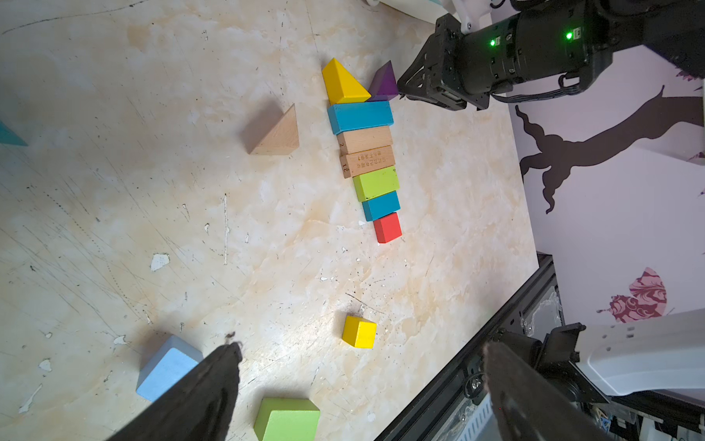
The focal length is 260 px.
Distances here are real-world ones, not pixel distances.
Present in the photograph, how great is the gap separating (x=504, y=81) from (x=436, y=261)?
9.47 inches

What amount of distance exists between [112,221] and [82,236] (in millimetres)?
18

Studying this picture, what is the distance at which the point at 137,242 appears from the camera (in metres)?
0.20

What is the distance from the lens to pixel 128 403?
195mm

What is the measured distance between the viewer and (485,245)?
1.582 feet

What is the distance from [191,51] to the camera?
0.744 ft

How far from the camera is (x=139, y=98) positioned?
205mm

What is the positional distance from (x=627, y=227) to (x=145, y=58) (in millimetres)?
815

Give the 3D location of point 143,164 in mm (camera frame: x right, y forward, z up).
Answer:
(-162, 205, 41)

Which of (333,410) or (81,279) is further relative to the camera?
(333,410)

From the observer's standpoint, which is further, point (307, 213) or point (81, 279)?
point (307, 213)

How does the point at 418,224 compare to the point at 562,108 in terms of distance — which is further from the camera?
the point at 562,108

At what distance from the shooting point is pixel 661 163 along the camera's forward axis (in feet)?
1.55

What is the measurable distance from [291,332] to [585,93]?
697 millimetres

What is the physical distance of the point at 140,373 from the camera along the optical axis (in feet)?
0.64

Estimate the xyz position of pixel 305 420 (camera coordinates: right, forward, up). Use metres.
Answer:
(-0.042, 0.244, -0.170)

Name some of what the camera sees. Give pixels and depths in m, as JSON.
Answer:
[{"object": "purple wedge", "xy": [384, 81], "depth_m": 0.320}, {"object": "yellow wedge", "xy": [342, 81], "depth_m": 0.282}, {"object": "long teal brick", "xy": [361, 116], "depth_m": 0.311}]

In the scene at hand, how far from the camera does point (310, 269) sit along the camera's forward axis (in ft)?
0.92
